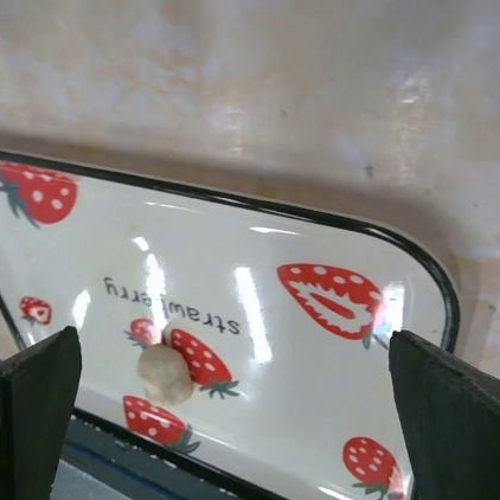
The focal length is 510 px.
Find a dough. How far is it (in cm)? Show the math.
Location: (161, 369)
Edges: (153, 345), (174, 403)
Size in pixels = sqrt((174 - 153)**2 + (403 - 345)**2) = 62 px
Real size ~ 4.5 cm
Distance from the camera = focal length * real size / size in pixels = 510 * 4.5 / 62 = 37.0 cm
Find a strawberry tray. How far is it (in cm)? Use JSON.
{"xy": [270, 286], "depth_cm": 28.7}
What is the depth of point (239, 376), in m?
0.35
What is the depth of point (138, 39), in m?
0.23
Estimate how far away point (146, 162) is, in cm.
27.8
